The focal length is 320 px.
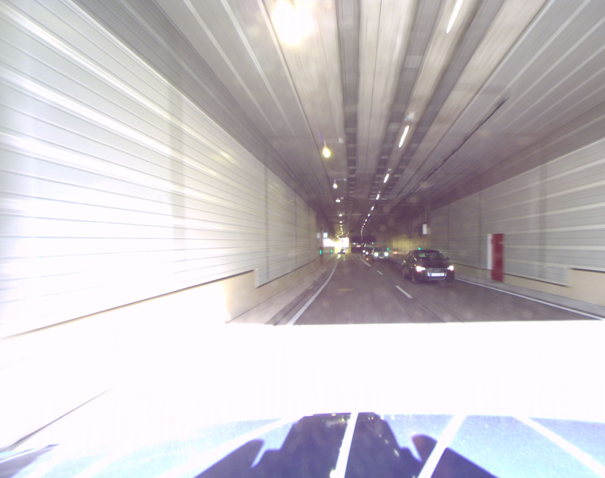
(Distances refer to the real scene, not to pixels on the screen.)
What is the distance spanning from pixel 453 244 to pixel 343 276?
22.2ft

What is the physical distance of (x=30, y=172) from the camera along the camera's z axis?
10.3 feet

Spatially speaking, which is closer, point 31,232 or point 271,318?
point 31,232

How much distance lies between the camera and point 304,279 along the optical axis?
1705 centimetres

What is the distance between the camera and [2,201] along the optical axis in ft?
9.60

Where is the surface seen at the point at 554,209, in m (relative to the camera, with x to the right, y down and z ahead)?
(7.19, -0.86, 8.03)

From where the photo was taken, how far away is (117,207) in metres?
4.08

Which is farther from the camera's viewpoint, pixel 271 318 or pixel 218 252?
pixel 271 318

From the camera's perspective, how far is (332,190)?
60.8 feet

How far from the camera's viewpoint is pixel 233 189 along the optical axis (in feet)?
24.8

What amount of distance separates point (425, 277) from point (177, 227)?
405 inches

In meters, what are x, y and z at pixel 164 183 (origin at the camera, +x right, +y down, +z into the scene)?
(-1.93, -0.79, 5.01)

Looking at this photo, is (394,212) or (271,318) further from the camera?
(394,212)

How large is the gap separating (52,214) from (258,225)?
20.1 ft

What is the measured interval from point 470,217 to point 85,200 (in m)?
15.3

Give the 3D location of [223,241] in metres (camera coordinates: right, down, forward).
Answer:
(-1.57, 0.07, 6.97)

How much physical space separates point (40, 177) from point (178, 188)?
2.17 meters

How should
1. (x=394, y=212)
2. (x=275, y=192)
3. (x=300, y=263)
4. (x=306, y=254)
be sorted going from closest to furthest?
(x=275, y=192) < (x=300, y=263) < (x=306, y=254) < (x=394, y=212)

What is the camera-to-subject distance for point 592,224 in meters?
6.54

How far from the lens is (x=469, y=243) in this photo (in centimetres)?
1487

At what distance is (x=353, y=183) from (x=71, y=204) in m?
13.2

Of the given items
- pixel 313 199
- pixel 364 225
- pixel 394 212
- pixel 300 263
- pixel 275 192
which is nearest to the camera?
pixel 275 192

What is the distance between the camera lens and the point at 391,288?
12.6 metres
